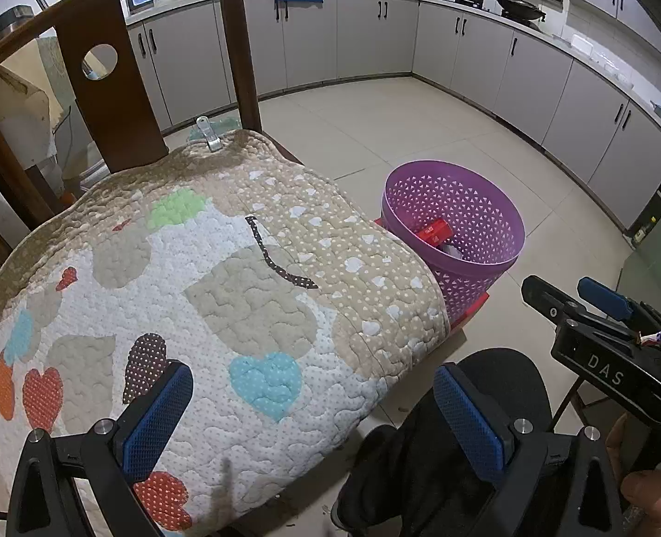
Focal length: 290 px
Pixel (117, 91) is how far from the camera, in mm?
238 mm.
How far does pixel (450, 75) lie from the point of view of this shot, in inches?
64.2 in.
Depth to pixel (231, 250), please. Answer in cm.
28.0 cm.
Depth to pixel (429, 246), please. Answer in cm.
29.6 cm.
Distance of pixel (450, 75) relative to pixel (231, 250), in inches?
86.9 in.
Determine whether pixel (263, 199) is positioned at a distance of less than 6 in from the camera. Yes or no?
No.
